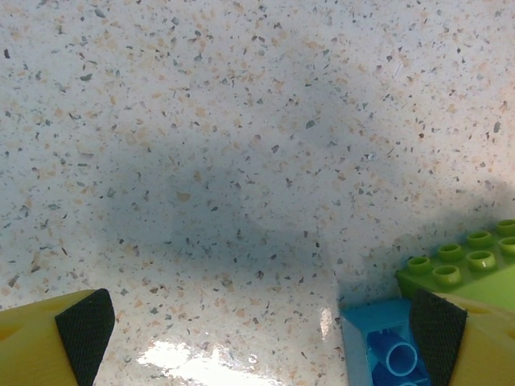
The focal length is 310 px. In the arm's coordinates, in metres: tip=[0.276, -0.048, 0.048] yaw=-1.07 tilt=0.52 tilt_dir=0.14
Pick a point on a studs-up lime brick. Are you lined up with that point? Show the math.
Studs-up lime brick: pixel (475, 269)
Where the gripper would land: (243, 275)
Offset right in the picture ≈ 0.087 m
Offset up in the picture ≈ 0.006 m
Picture right, in the arm's axes = (cos(yaw), sin(yaw)) = (cos(-1.07), sin(-1.07)) = (0.480, -0.877)
Picture up, in the arm's axes = (-sin(yaw), cos(yaw)) = (0.877, 0.480)
Move = offset right * picture right + offset up * picture up = 0.087 * (0.480, -0.877) + 0.006 * (0.877, 0.480) = (0.047, -0.073) m
Target = tip + move = (0.276, -0.048) + (0.047, -0.073) = (0.323, -0.121) m
Length of the move = sqrt(0.047^2 + (-0.073)^2) = 0.087 m
Lined up (within 0.02 m)? 0.087 >= 0.02, so no
